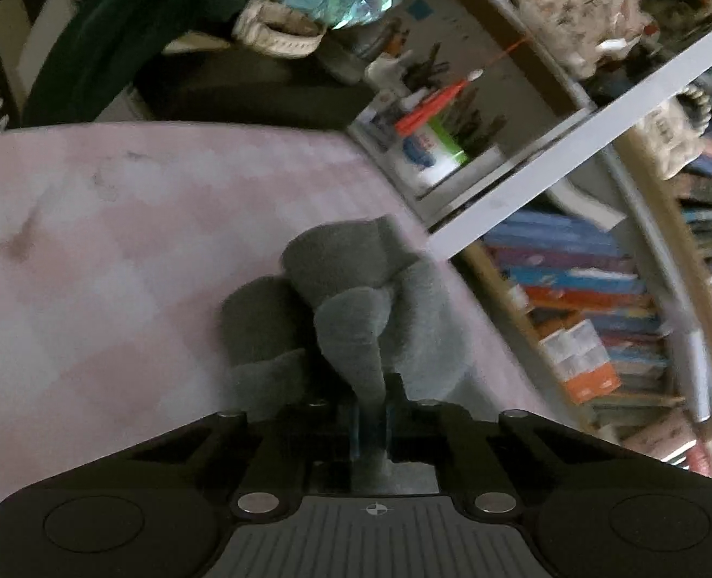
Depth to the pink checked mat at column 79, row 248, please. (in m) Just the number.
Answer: 0.126
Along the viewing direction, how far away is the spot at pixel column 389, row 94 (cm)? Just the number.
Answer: 60.3
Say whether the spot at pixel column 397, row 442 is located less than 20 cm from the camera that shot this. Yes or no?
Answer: yes
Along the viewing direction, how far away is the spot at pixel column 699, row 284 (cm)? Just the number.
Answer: 44.9
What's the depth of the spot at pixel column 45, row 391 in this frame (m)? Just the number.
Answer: 0.092
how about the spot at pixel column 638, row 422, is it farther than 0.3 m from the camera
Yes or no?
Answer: yes
